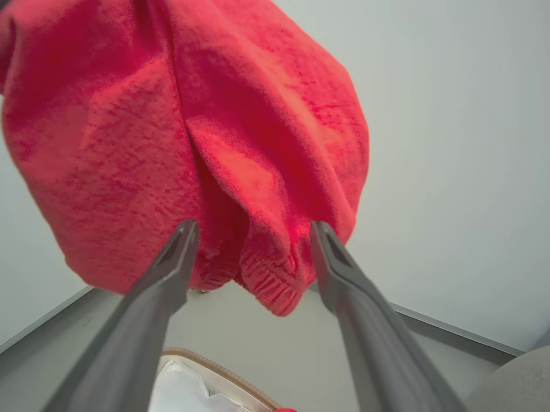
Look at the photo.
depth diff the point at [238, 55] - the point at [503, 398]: -25 cm
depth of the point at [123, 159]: 10 cm
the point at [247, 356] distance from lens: 60 cm
